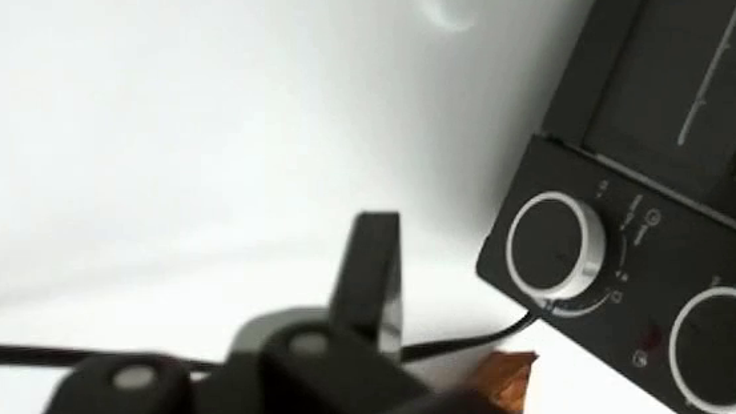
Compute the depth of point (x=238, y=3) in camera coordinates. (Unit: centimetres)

36.1cm

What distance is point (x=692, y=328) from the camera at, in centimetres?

33.3cm

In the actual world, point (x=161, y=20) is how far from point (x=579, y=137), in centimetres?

17.3cm

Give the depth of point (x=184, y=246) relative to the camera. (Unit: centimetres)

38.5cm

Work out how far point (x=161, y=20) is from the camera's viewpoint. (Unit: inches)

13.9in

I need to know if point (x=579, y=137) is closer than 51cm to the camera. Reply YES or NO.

YES

